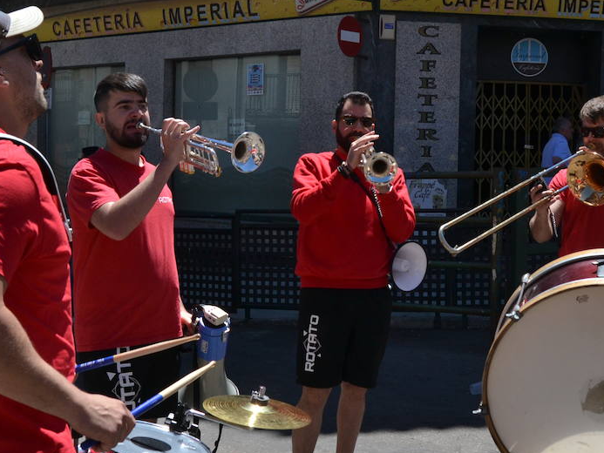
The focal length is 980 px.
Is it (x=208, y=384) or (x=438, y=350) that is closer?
(x=208, y=384)

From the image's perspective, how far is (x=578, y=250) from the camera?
15.2ft

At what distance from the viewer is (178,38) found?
15288 mm

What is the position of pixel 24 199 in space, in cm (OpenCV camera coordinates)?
(-56, -5, 205)

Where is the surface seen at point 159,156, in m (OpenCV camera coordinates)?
(-2.25, -1.11, 15.70)

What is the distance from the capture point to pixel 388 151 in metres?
12.9

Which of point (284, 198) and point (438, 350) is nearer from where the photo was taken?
point (438, 350)

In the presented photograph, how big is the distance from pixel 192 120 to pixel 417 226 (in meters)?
7.06

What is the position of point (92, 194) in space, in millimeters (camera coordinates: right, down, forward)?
(-744, -115, 3574)

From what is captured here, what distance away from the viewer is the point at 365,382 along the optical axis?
4.58 m

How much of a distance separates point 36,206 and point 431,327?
786 centimetres

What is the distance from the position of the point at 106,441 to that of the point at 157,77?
13936mm

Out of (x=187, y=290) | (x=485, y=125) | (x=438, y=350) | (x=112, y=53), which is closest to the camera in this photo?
(x=438, y=350)

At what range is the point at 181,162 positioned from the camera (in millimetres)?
3584

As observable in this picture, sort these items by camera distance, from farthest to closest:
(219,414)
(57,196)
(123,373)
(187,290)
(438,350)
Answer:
1. (187,290)
2. (438,350)
3. (123,373)
4. (219,414)
5. (57,196)

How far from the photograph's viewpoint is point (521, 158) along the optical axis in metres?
13.3

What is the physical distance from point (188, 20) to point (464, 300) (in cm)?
780

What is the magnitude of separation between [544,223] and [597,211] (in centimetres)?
26

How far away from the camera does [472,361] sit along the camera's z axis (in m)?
8.02

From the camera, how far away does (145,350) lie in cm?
274

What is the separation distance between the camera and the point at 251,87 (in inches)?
571

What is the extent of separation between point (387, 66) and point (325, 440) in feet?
25.5
